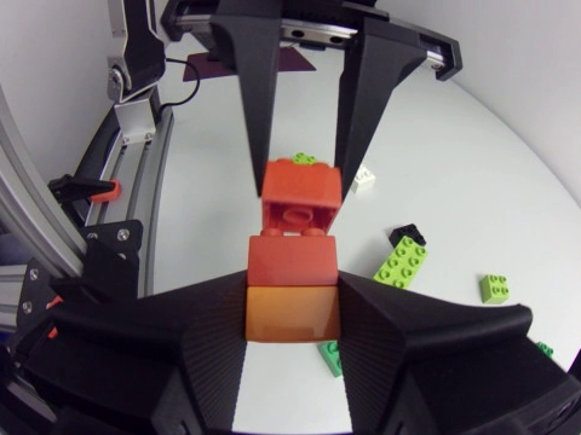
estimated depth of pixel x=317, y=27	0.110 metres
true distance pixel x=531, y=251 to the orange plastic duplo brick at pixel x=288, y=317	0.434 metres
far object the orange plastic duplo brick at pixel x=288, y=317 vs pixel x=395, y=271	pixel x=395, y=271
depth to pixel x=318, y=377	0.212 metres
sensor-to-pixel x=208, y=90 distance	0.547 metres
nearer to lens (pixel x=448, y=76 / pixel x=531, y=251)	pixel x=448, y=76
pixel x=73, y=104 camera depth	1.277 metres
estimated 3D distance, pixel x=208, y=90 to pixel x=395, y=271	0.534 metres
